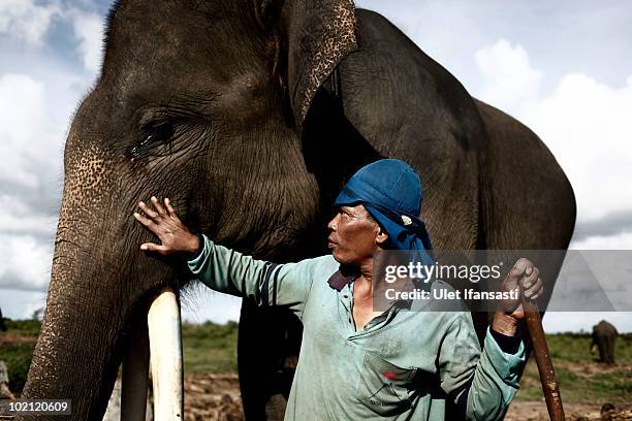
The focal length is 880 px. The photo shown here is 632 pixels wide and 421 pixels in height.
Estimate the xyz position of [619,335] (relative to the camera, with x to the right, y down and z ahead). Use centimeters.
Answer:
(955, 395, 2775)

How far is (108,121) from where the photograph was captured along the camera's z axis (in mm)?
3561

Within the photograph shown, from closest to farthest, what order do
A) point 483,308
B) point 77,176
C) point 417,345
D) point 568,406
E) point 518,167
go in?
point 417,345
point 77,176
point 483,308
point 518,167
point 568,406

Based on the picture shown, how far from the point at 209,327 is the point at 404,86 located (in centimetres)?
2184

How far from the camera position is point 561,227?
20.4ft

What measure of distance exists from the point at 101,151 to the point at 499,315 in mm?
1832

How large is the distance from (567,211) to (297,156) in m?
3.24

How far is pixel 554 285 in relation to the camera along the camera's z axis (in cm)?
660

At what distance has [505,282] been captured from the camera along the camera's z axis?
2.38 meters

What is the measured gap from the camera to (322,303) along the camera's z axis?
2793mm

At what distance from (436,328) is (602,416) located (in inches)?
250

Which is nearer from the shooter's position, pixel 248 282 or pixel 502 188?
pixel 248 282

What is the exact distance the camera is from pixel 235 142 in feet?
12.4

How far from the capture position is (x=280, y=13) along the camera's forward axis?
12.7ft

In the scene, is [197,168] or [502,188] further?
[502,188]

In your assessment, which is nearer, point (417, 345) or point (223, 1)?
point (417, 345)

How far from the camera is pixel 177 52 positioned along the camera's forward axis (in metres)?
3.67

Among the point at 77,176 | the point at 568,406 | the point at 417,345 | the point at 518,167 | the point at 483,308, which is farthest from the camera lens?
the point at 568,406

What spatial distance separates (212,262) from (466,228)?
5.26 feet

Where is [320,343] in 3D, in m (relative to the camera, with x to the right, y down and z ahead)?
(0.01, 0.41, 2.72)

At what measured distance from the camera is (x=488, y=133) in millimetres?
5328

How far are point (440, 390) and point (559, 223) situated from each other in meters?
3.78

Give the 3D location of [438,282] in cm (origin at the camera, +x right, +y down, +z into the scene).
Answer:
(38, 23, 277)
